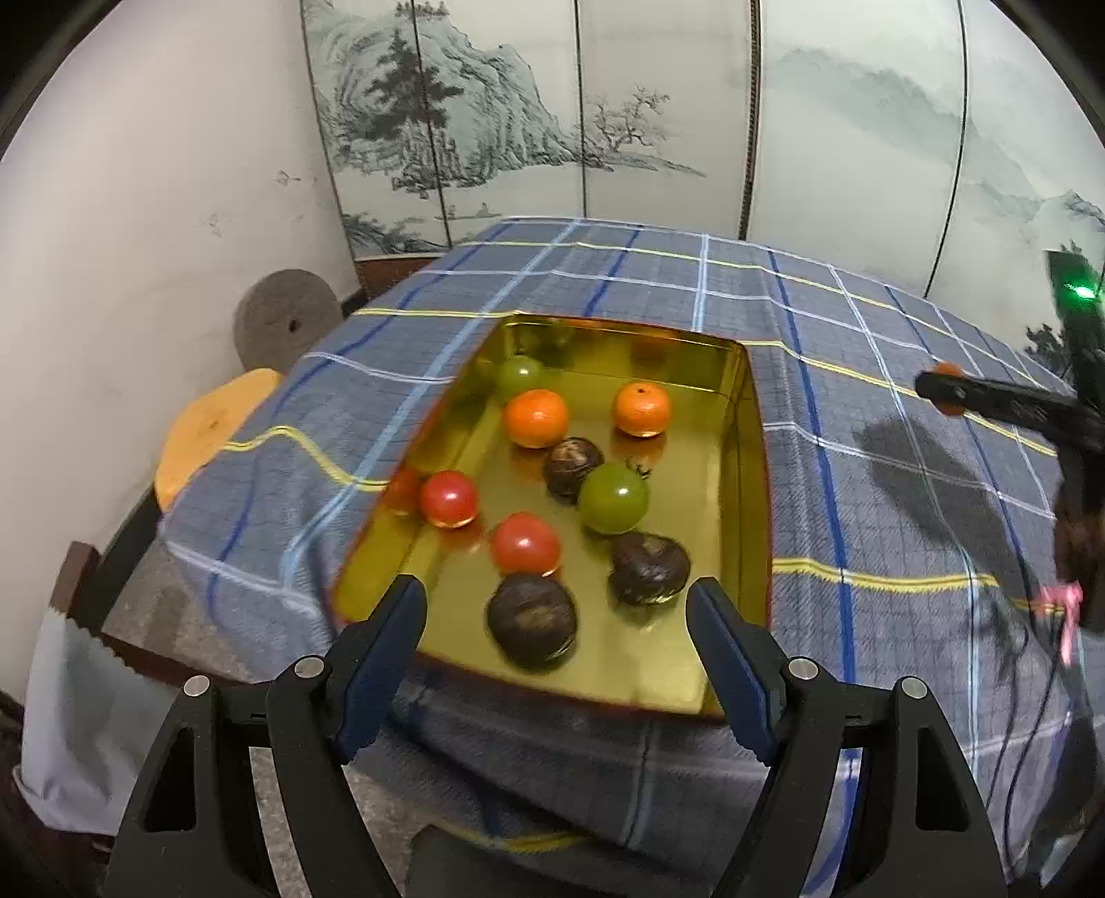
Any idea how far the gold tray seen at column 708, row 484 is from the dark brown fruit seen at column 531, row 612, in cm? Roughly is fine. Roughly 14 centimetres.
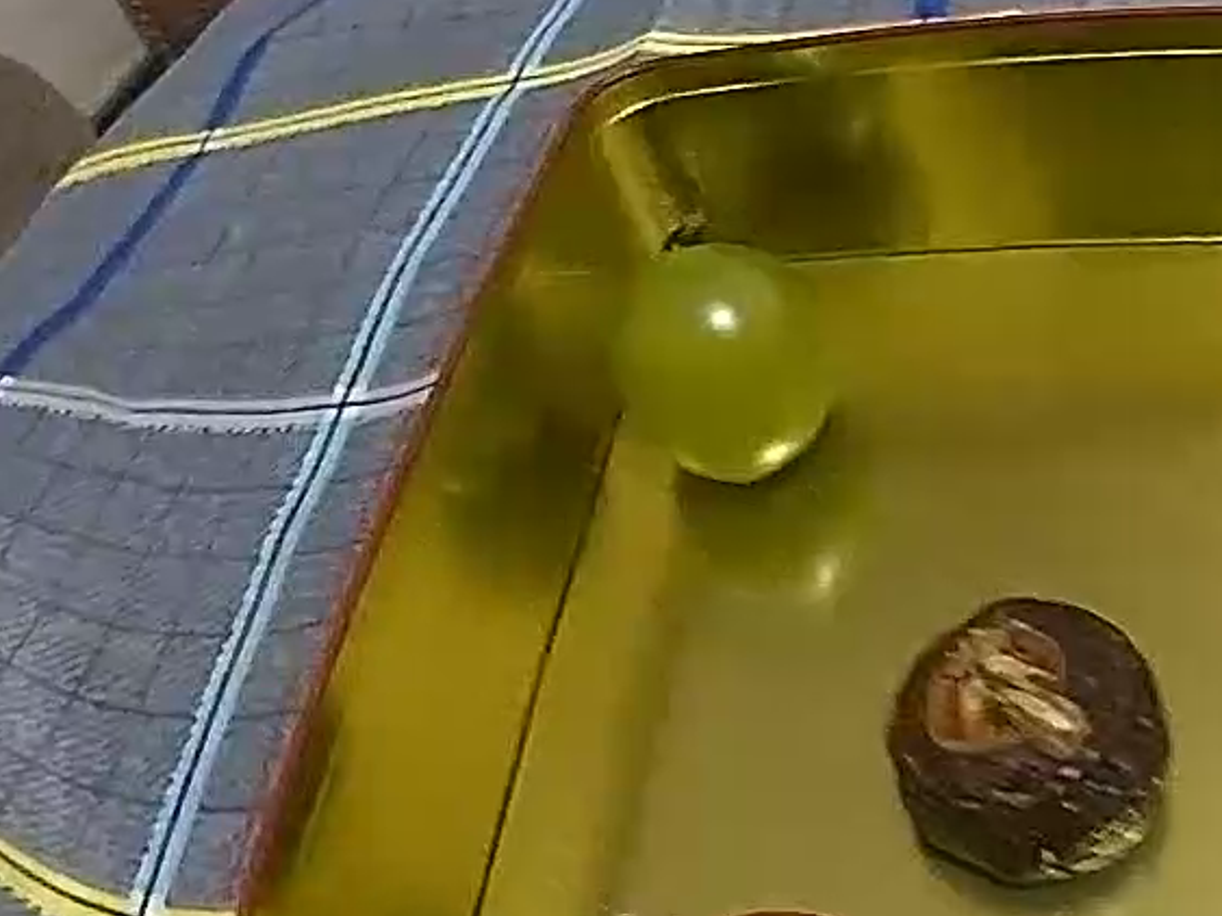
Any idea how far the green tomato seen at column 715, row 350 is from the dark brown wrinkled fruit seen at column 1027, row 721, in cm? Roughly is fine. Roughly 7 centimetres.
